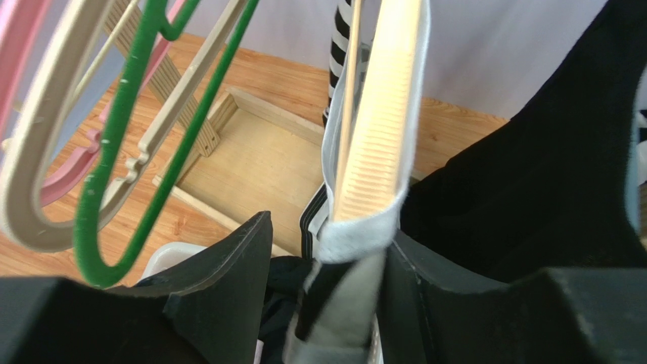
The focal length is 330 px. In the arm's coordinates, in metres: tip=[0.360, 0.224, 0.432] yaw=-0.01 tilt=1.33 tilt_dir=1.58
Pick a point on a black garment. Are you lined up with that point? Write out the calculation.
Black garment: at (547, 152)
Where the gripper would land, going straight down: (334, 301)
Offset right in the picture ~ 0.170 m
Offset up in the picture ~ 0.078 m
Picture right, in the arm's axes = (cos(yaw), sin(yaw)) = (cos(-0.01), sin(-0.01)) = (1.000, -0.010)
Picture up, in the arm's axes = (-sin(yaw), cos(yaw)) = (0.010, 1.000)
Move = offset right * picture right + offset up * picture up = 0.170 * (1.000, -0.010) + 0.078 * (0.010, 1.000) = (0.171, 0.076) m
Goal = tip + move = (0.360, 0.224) + (0.171, 0.076) = (0.531, 0.300) m
Length of the move = sqrt(0.171**2 + 0.076**2) = 0.187 m
Lined up (within 0.02 m)? 0.187 >= 0.02, so no
